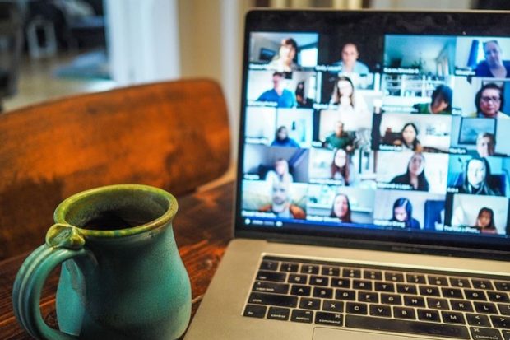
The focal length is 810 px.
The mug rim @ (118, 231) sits 56.8 cm from the camera.
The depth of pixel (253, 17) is 75.7 cm.
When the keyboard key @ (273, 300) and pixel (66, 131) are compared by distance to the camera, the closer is the keyboard key @ (273, 300).
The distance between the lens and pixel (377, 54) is 74.4 cm.
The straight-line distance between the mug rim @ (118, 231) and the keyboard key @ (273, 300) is 16.9 cm.
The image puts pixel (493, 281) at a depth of 70.0 cm.
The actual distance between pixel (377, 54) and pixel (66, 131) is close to 39.3 cm.
